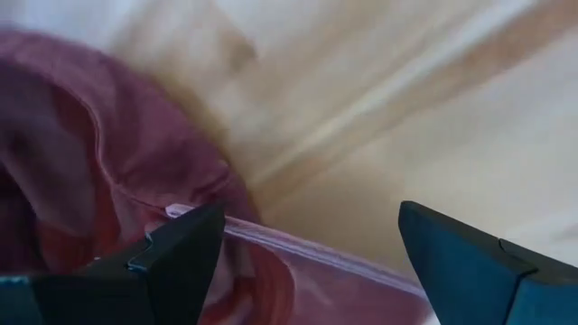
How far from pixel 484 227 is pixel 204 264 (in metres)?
0.134

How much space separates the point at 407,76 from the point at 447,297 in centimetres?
7.8

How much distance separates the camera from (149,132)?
5.02 inches

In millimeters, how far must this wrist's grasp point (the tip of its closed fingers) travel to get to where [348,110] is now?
46

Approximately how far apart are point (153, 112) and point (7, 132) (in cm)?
7.5

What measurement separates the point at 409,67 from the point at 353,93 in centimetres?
2.3

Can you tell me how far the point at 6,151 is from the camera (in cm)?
13.9

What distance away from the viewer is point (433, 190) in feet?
0.449

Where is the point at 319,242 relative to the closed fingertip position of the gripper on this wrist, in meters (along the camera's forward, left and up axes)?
(0.052, -0.005, -0.024)

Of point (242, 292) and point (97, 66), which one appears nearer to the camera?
point (97, 66)

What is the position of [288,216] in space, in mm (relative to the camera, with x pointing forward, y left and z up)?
(156, 1, -27)

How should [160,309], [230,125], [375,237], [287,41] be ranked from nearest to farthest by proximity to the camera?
[160,309], [287,41], [230,125], [375,237]

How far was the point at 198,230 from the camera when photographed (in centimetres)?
8.1

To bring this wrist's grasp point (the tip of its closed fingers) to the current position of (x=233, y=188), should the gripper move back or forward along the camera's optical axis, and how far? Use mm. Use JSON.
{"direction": "forward", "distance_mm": 32}

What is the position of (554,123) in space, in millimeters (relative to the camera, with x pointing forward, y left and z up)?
(114, -103, 16)

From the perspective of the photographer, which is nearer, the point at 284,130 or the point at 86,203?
the point at 284,130

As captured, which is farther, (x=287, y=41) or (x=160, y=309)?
(x=287, y=41)

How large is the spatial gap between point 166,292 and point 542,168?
5.93 inches

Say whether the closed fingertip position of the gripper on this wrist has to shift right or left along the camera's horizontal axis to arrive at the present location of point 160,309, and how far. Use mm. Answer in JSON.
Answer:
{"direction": "left", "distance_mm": 39}

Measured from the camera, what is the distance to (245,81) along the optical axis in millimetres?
121

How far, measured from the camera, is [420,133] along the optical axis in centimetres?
12.3

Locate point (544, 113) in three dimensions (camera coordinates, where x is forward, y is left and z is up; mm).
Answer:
(113, -98, 20)

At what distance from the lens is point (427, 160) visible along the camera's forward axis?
129 mm

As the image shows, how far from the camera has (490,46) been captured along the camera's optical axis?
0.338 ft

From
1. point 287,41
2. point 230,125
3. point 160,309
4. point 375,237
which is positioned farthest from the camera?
point 375,237

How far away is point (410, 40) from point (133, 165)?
0.123m

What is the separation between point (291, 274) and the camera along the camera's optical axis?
151 millimetres
